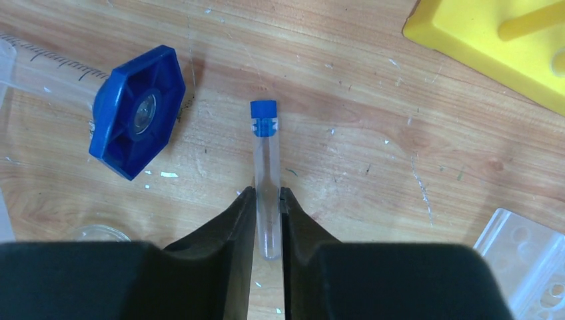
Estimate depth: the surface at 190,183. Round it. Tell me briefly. The depth is 15 cm.
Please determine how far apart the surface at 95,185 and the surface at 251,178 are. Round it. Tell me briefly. Approximately 8 cm.
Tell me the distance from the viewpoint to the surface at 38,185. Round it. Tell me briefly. Depth: 15 cm.
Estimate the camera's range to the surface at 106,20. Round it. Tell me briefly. Close to 14 cm.
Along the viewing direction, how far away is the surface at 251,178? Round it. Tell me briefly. Depth: 15 cm.
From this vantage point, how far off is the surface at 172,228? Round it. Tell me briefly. The depth is 16 cm.
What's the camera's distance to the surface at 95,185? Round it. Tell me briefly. Approximately 15 cm.
